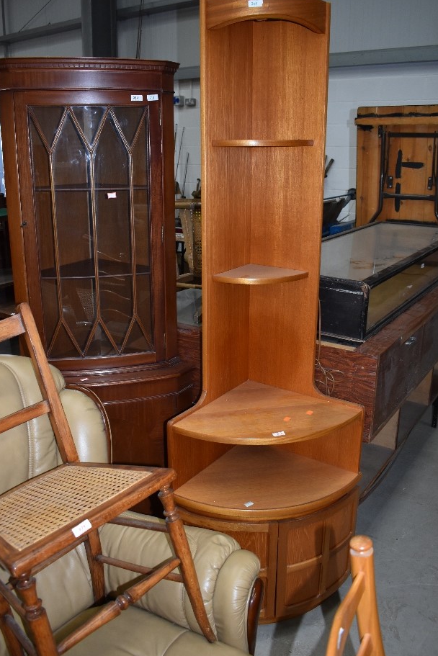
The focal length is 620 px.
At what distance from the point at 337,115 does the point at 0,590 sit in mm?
5516

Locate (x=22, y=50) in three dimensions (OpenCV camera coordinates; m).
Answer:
(-2.67, -3.78, 8.34)

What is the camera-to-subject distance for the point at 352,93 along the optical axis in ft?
18.8

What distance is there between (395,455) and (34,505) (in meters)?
2.04

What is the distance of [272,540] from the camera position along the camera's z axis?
6.49 ft

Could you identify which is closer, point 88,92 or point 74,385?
point 74,385

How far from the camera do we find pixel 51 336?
2349mm

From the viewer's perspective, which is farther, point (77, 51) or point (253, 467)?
point (77, 51)

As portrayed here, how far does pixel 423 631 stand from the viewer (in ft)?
6.81

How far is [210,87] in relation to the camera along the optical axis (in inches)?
71.9

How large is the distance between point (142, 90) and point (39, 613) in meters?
1.69

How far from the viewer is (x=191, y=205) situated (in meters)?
2.87

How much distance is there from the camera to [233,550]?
5.13 feet

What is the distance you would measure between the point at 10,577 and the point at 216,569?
481 mm

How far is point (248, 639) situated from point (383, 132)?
370cm

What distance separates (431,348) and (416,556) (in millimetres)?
927

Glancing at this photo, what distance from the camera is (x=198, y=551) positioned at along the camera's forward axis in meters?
1.56

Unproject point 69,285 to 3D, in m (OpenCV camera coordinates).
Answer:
(-0.56, -0.16, 2.30)

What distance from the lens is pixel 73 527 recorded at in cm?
121

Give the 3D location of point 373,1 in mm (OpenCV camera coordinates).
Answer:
(1332, -2819, 5307)

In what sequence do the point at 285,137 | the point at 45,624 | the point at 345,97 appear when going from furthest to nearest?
the point at 345,97 > the point at 285,137 > the point at 45,624

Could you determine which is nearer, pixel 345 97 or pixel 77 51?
pixel 345 97

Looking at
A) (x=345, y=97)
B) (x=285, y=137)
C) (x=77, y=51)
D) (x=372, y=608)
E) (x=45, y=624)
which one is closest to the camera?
(x=372, y=608)
